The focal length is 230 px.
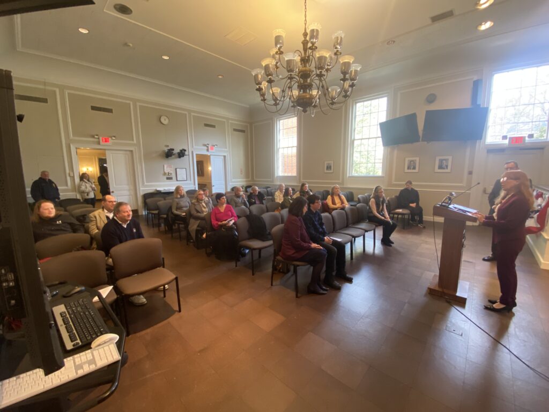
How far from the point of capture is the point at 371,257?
12.9ft

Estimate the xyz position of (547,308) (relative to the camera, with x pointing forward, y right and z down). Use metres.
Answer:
(2.46, 2.97, 1.12)

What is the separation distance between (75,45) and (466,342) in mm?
8442

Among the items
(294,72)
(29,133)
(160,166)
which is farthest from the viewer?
(160,166)

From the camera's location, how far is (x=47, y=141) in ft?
19.2

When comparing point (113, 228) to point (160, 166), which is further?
point (160, 166)

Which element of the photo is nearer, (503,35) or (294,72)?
(294,72)

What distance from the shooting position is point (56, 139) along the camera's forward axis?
5.96 m

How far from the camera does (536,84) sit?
17.1ft

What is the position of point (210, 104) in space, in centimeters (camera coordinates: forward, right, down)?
(909, -256, -407)

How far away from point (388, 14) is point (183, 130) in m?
7.05

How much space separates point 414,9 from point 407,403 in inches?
215

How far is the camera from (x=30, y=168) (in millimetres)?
5578

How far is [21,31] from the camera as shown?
453 cm

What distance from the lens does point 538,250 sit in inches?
146

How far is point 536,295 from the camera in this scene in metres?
2.71

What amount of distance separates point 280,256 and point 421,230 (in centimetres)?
452

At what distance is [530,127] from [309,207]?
6.22m

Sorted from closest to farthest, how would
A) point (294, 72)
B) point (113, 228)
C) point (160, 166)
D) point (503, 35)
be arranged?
point (113, 228)
point (294, 72)
point (503, 35)
point (160, 166)

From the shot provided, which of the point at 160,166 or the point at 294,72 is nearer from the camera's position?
the point at 294,72

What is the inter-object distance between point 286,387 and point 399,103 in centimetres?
762

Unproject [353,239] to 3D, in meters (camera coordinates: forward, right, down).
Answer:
(3.91, 1.36, 0.58)

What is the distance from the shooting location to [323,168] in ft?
28.0
